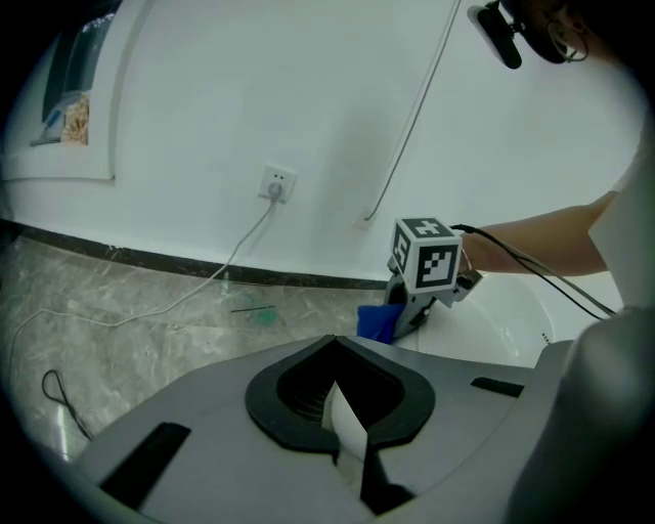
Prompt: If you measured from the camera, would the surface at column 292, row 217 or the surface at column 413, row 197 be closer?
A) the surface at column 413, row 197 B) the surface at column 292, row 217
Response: B

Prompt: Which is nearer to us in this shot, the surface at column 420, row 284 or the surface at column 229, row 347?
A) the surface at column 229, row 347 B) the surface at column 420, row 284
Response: B

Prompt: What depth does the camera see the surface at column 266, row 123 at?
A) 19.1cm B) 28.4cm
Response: B

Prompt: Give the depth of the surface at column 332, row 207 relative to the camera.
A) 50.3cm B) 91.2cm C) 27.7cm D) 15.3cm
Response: A

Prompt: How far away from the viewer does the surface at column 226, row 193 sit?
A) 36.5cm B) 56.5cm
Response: A

